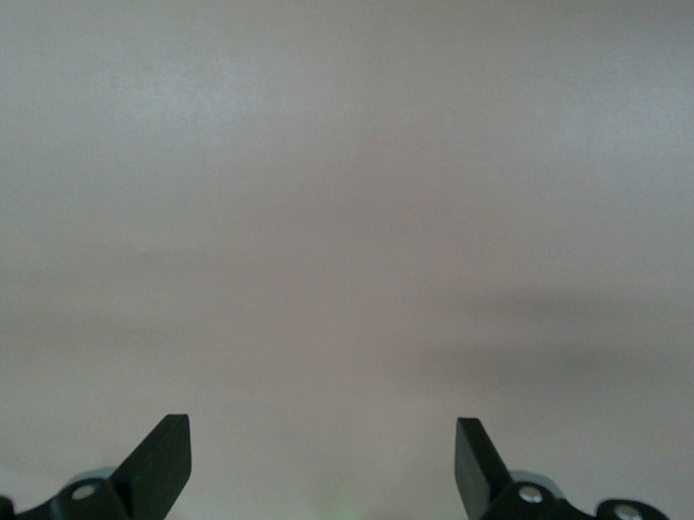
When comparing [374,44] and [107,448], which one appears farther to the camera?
[107,448]

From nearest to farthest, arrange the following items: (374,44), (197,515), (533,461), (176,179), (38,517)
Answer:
1. (38,517)
2. (374,44)
3. (176,179)
4. (533,461)
5. (197,515)

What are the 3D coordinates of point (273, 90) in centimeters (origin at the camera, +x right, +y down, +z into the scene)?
(-8.9, -20.4, 54.9)

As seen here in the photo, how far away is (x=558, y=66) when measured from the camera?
0.523 metres

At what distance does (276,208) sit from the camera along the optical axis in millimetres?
575

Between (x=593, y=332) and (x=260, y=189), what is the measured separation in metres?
0.466

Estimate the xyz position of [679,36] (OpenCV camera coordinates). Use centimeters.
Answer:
(38.1, -25.6, 50.9)

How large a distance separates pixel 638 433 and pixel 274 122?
630mm

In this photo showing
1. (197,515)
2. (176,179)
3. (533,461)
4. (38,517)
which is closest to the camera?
(38,517)

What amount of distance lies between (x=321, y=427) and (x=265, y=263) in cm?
24.1

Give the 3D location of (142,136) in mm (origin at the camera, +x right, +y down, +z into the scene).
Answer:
(-254, -154, 569)

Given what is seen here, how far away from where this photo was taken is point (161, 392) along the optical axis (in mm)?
633

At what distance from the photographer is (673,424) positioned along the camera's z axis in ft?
1.947

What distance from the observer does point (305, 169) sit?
1.850ft

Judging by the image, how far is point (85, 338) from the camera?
0.625 m

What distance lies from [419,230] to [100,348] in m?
0.461

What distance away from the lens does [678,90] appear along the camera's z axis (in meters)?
0.519

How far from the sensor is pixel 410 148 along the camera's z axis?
55.1 cm

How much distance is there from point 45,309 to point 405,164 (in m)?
0.519

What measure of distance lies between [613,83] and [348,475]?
2.005 feet

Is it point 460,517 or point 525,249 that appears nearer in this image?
point 525,249

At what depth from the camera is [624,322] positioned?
57.3 centimetres

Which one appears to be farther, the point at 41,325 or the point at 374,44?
the point at 41,325
